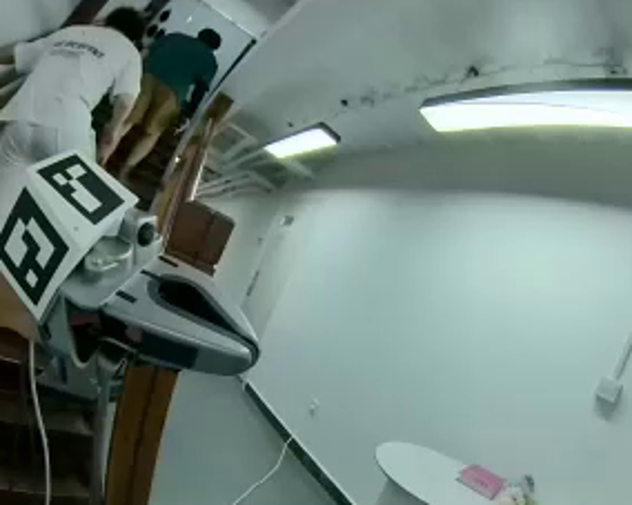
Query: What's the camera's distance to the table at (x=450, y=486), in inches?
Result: 36.5 in
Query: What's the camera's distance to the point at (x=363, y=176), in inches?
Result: 120.6 in
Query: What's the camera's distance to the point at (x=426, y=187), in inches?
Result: 91.9 in
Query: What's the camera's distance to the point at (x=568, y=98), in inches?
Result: 39.2 in
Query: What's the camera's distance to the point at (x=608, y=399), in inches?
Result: 33.5 in
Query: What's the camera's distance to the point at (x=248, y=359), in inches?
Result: 9.6 in
